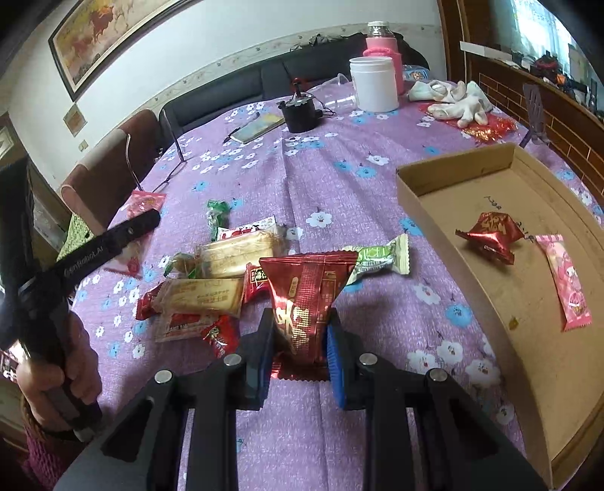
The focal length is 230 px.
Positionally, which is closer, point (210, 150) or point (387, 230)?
point (387, 230)

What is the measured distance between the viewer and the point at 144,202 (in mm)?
183

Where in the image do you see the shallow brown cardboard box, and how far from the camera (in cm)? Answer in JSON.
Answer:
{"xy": [427, 212], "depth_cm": 15.6}

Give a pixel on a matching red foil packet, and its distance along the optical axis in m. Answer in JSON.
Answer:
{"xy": [491, 234], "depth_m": 0.128}

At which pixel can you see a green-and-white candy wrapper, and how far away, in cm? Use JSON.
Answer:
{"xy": [381, 257], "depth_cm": 16.4}

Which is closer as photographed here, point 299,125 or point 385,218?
point 385,218

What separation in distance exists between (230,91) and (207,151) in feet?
3.554

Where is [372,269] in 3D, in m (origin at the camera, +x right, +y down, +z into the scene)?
(0.054, 0.012, 0.168)

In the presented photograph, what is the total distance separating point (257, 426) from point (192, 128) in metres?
1.648

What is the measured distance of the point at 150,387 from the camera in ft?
0.188

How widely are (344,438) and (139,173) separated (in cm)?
168.3

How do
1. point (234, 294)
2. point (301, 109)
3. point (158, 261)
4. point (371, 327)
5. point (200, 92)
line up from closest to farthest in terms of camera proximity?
point (371, 327), point (234, 294), point (158, 261), point (301, 109), point (200, 92)

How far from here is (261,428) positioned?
0.126 m

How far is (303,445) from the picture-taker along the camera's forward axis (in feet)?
0.371

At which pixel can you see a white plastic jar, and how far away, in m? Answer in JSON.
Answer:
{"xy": [374, 83], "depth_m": 0.312}

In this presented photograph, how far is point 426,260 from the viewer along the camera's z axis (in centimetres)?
17.1

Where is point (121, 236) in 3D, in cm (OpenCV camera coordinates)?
(-12.9, -1.2, 13.1)

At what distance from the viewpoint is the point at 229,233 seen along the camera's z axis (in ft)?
0.735

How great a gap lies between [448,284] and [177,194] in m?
0.411

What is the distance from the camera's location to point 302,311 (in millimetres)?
108

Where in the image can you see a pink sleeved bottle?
[381,45]

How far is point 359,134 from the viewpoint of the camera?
30.9 centimetres
